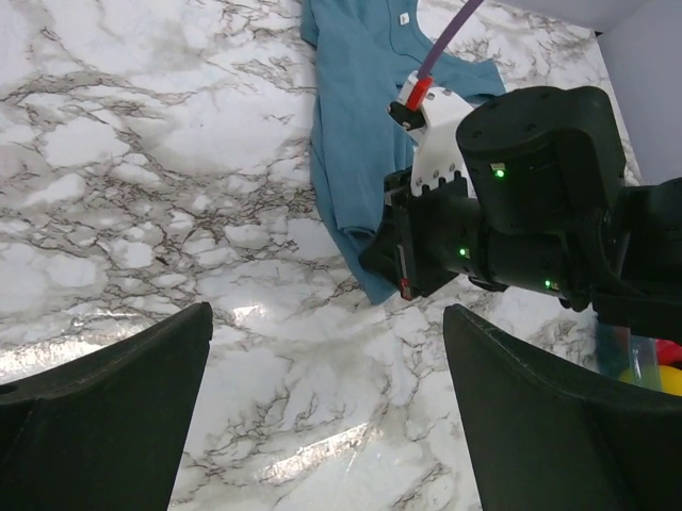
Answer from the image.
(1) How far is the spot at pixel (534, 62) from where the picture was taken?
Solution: Seen from the camera, the spot at pixel (534, 62) lies at a depth of 25.7 in.
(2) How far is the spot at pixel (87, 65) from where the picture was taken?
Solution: Seen from the camera, the spot at pixel (87, 65) lies at a depth of 13.4 in.
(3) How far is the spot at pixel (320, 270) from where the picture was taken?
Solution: Seen from the camera, the spot at pixel (320, 270) lies at a depth of 15.6 in.
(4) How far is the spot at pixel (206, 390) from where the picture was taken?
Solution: Seen from the camera, the spot at pixel (206, 390) lies at a depth of 12.9 in.
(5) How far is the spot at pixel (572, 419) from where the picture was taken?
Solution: Seen from the camera, the spot at pixel (572, 419) lies at a depth of 2.6 in.
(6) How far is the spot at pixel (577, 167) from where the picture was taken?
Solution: Seen from the camera, the spot at pixel (577, 167) lies at a depth of 7.4 in.
